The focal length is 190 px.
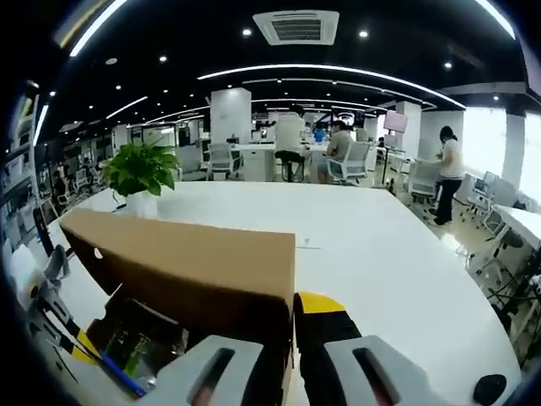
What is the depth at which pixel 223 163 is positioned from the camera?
3423 millimetres

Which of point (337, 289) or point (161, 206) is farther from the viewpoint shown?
point (161, 206)

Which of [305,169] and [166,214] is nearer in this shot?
[166,214]

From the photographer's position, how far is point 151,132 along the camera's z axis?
202.77 inches

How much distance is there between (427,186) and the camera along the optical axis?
2.108 metres

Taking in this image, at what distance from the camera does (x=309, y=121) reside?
5.227 meters

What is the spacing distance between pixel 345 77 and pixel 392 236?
16.856 feet

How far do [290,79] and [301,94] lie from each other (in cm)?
116.2

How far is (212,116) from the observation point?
524.5cm

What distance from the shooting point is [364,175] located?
254.9 centimetres

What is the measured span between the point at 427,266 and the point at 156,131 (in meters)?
7.082

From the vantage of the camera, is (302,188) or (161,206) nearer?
(161,206)

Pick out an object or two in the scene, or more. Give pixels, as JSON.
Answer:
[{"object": "raised brown lid", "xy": [187, 263]}]

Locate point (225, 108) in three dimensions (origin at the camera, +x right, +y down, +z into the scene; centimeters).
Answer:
(-145.3, -296.5, 517.6)

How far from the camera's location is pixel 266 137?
18.442 ft

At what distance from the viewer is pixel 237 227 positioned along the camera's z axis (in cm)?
60.4

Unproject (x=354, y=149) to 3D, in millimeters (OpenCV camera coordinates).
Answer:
(1154, -758, 2334)

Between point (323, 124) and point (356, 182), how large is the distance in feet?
10.341
